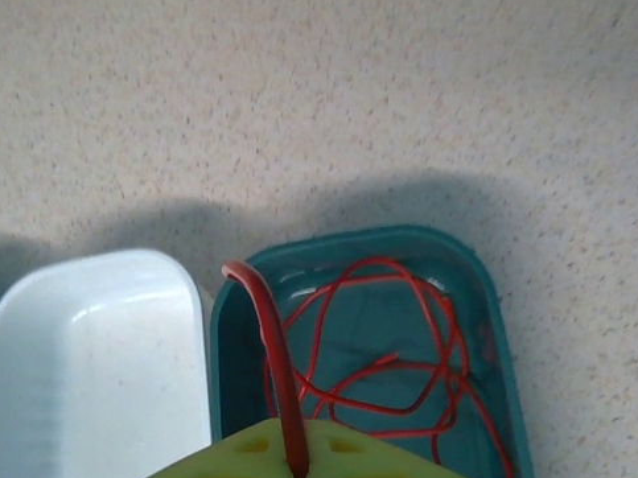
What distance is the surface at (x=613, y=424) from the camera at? It's about 30 centimetres away.
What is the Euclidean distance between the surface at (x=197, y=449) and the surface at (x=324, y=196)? That's roughly 20 centimetres.
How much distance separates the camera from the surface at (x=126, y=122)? 45 centimetres, roughly.
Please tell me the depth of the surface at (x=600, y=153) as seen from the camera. It's 35 centimetres away.
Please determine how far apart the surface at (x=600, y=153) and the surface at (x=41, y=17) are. approx 52 centimetres
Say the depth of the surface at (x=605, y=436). Estimated at 30 centimetres.
